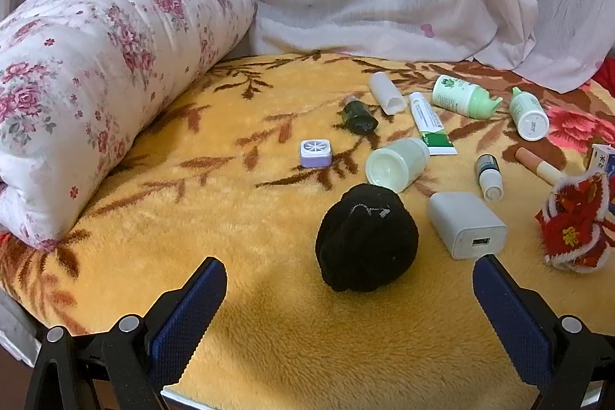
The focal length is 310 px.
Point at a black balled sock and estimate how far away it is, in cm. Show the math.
Location: (367, 245)
Edge pixels: (319, 269), (408, 211)
Apparent size = √((408 − 319)² + (269 − 211)²) = 106 px
Real size ≈ 5.5 cm
Distance = focal length × real size / apparent size = 310 × 5.5 / 106 = 16.1 cm
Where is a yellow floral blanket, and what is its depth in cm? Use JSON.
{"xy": [259, 331], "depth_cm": 14.7}
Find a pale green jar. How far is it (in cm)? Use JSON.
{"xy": [397, 164], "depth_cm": 25.4}
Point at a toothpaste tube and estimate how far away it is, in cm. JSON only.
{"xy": [430, 123], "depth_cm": 35.8}
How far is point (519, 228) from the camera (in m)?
0.201
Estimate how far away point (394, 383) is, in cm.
13.0
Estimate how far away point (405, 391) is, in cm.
12.8
